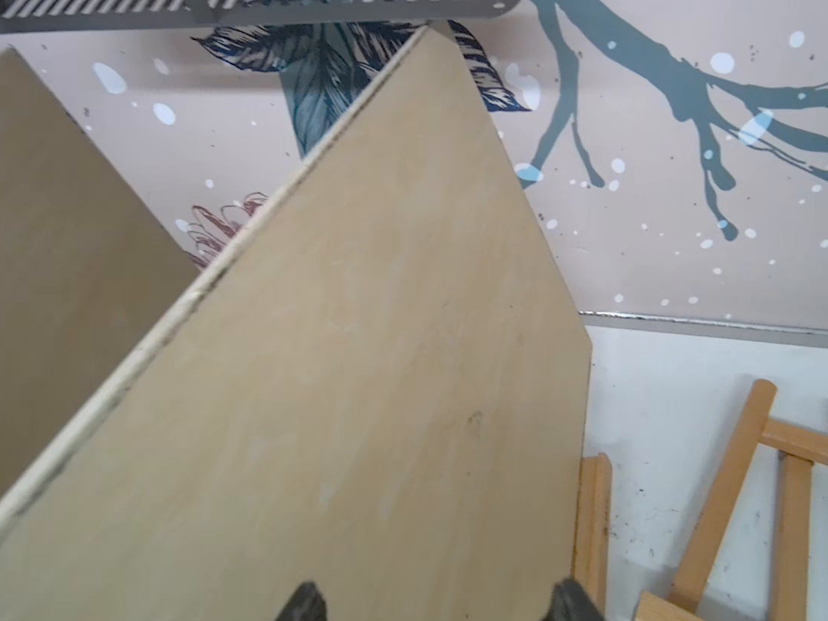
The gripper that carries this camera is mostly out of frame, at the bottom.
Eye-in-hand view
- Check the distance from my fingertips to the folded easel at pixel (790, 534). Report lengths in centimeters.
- About 41.1 centimeters straight-line.
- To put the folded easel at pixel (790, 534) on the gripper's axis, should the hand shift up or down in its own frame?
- Move down.
